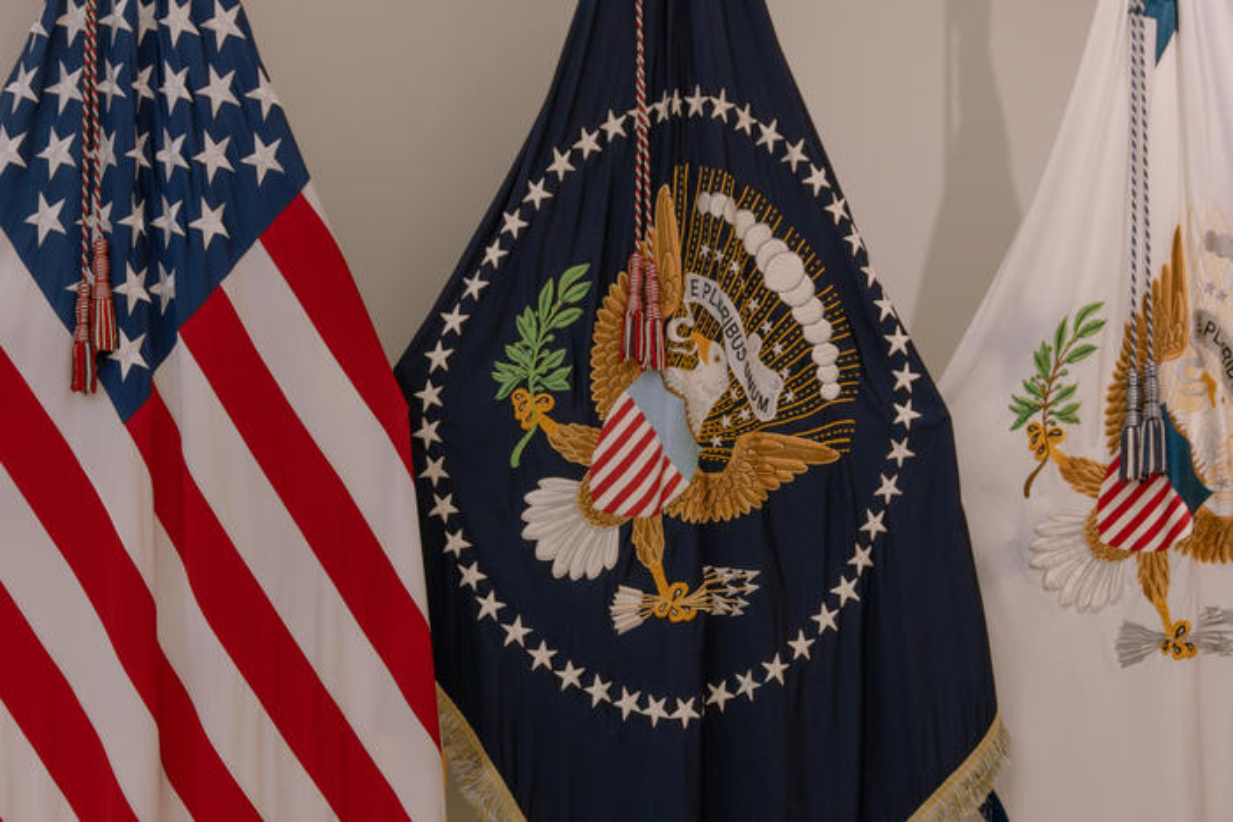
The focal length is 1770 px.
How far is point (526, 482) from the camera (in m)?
2.441
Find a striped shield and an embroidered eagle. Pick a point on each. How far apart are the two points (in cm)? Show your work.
Striped shield: at (641, 452), depth ≈ 242.3 cm
Embroidered eagle: at (652, 457), depth ≈ 242.6 cm
Difference in the image plane ≈ 1.6 cm
Depth difference = 242.6 - 242.3 = 0.3 cm
Straight-line distance = √(difference in the image plane² + depth difference²) = √(1.6² + 0.3²) = 1.6 cm
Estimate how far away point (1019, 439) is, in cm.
266.7
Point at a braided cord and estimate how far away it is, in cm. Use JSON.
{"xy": [1146, 169], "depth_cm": 264.0}
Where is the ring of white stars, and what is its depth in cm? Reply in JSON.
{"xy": [872, 515], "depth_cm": 251.5}
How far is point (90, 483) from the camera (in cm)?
221.9
